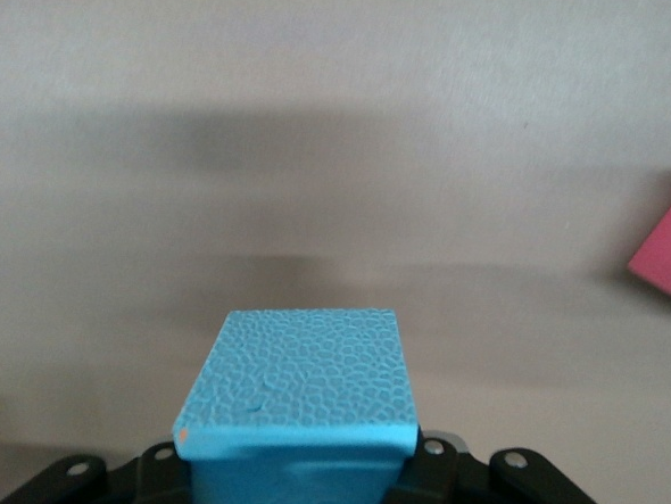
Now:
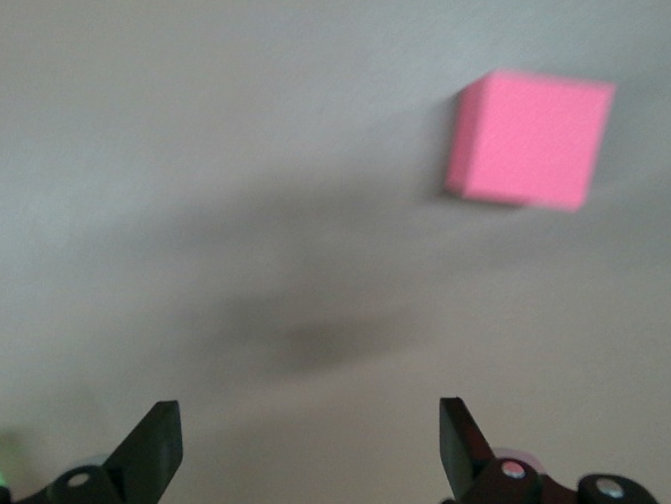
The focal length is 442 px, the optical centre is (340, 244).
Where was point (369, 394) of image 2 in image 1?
hidden
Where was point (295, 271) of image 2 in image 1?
[413, 296]
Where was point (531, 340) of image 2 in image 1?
[637, 453]
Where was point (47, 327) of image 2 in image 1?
[76, 257]
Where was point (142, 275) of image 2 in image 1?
[223, 238]
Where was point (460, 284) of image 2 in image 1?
[591, 372]
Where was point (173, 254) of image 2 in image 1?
[272, 226]
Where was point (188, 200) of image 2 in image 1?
[318, 169]
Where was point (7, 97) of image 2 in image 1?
out of view
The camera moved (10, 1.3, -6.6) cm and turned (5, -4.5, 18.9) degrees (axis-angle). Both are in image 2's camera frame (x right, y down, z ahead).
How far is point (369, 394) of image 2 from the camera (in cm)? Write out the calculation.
Match in image 1: hidden, so can't triangulate
Depth by eye ≈ 32.0 cm
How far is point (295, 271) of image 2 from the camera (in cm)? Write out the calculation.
Match in image 1: (413, 296)
Lens distortion: small
Corrected for the turn = (413, 296) rotated by (-5, 4.5, -18.9) degrees = (470, 303)
Parallax in x = 470 - 295 = 175 px
Pixels from centre = 470 - 340 = 130 px
Depth = (focal length * move right - pixels from centre * move ahead) / parallax = (442 * 10 - 130 * (-6.6)) / 175 = (4420 - (-858)) / 175 = 5278 / 175 = 30.2 cm
